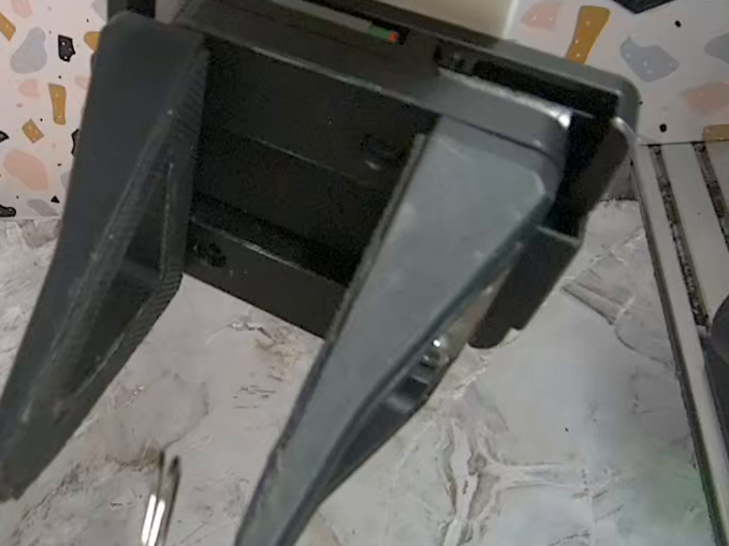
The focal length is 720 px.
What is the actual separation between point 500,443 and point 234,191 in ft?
1.269

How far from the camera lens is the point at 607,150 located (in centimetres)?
14.4

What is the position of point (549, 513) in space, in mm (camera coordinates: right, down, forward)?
(95, 127, 481)

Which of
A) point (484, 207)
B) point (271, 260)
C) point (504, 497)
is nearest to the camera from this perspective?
point (484, 207)

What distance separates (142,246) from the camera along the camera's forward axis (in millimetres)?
146

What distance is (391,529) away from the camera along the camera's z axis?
47.5 centimetres

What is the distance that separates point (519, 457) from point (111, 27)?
43.1 cm

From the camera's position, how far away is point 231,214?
165 mm

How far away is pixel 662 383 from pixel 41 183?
2.092 ft

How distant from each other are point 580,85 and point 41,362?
0.104 metres

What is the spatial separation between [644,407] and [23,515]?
1.357ft

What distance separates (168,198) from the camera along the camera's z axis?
14.1cm

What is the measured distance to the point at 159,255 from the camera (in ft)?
0.499

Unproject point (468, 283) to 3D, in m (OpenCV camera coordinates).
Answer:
(0.014, 0.001, 0.121)

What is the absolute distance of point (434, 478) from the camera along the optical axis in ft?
1.635

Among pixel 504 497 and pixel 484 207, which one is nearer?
pixel 484 207

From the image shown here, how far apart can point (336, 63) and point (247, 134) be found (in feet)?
0.075

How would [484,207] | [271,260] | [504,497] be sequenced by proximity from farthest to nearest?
1. [504,497]
2. [271,260]
3. [484,207]

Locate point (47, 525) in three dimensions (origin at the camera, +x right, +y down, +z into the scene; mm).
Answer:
(-221, 169, 480)

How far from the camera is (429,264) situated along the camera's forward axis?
0.120 m

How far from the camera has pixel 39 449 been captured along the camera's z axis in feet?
0.364
